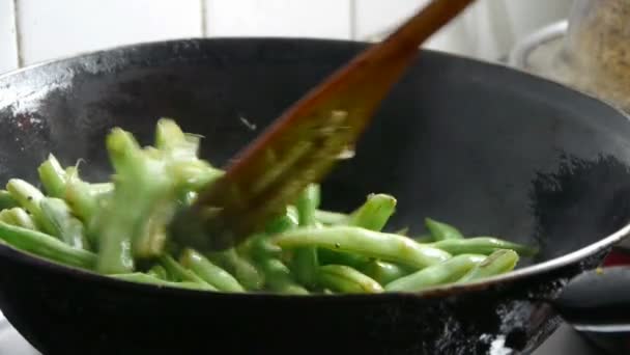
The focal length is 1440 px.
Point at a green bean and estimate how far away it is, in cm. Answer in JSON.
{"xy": [365, 245], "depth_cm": 57.7}
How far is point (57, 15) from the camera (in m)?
0.684
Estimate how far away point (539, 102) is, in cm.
63.1
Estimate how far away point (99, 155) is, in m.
0.659
